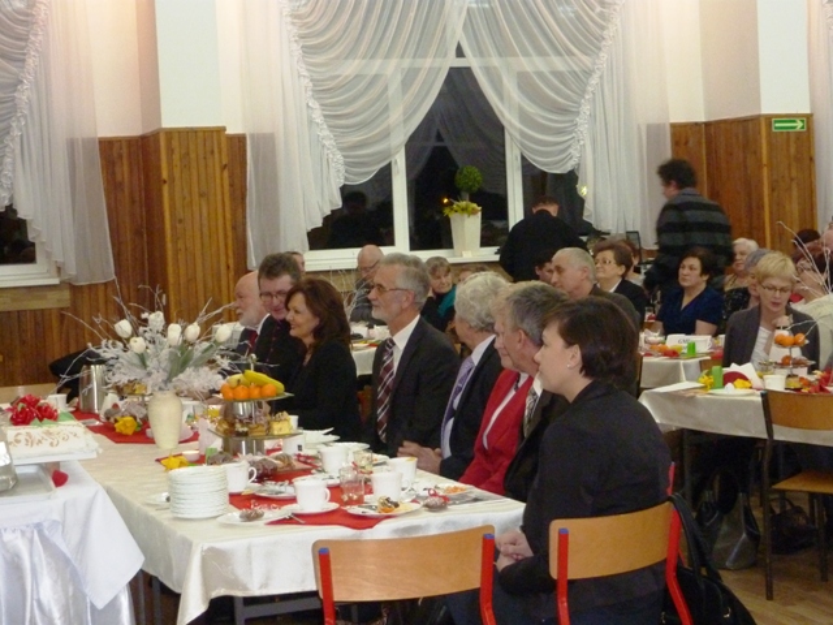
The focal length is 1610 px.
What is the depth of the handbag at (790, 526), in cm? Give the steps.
Endpoints: (786, 498), (786, 554)
Real span ≈ 24.8 cm
Apparent span = 554 - 498 = 56 px
Depth = focal length × real span / apparent span = 1610 × 24.8 / 56 = 713.0 cm
